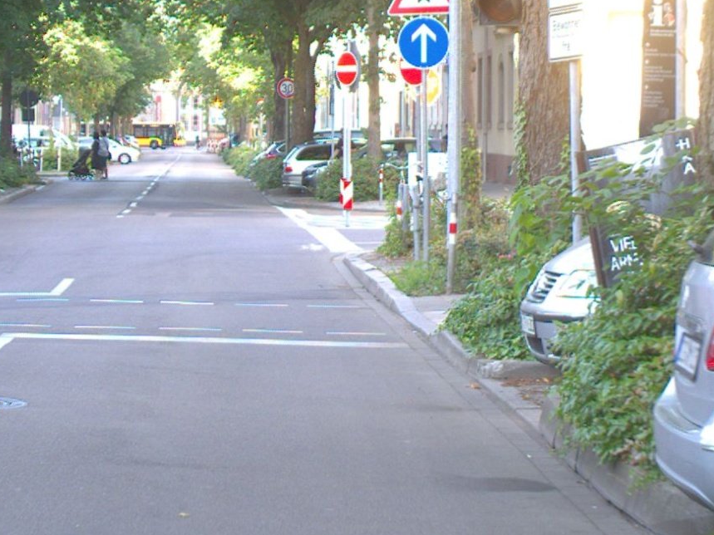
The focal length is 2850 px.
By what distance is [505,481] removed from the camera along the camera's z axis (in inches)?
515

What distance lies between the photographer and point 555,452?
1433 centimetres

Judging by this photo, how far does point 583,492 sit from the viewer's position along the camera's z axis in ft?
42.0

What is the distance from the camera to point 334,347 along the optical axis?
70.4 ft

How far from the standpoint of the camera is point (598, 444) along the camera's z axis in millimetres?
12190

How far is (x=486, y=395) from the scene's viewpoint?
17.6m

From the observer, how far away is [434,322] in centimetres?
2540
